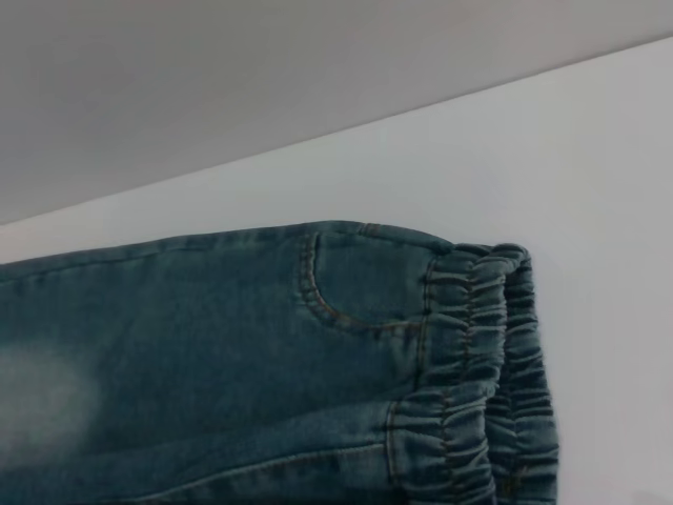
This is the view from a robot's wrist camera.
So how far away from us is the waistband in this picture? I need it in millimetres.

302

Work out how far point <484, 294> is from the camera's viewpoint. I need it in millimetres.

313

